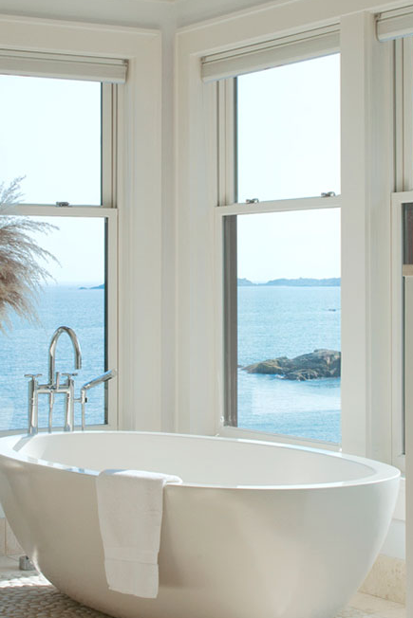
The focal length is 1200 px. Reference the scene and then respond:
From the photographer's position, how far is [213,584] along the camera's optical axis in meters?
3.75

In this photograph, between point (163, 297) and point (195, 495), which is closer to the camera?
point (195, 495)

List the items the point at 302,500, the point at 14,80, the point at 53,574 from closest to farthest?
the point at 302,500
the point at 53,574
the point at 14,80

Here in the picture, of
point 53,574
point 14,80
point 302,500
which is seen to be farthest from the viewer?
point 14,80

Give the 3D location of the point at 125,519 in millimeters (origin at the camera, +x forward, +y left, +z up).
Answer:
(3830, 256, -669)

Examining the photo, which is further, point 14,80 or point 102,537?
point 14,80

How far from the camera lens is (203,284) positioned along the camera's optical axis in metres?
5.64

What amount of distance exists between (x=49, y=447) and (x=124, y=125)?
1.65 metres

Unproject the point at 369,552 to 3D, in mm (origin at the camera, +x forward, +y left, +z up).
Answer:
(3831, -519, -772)

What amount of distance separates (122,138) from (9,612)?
7.75 feet

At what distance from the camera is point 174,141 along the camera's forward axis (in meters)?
5.73

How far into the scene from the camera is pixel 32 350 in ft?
18.4

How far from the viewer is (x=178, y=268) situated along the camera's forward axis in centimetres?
574

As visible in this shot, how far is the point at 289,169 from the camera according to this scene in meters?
5.19

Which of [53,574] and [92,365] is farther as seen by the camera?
[92,365]

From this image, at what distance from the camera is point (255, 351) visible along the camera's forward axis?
5439 mm

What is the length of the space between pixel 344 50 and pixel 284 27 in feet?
1.36

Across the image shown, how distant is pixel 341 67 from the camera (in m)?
4.73

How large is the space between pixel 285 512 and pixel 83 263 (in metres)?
2.42

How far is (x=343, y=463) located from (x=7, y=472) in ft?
4.04

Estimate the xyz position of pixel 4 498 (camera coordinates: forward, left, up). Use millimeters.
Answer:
(4547, 761, -712)

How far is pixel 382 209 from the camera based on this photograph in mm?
4648

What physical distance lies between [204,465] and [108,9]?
2237mm
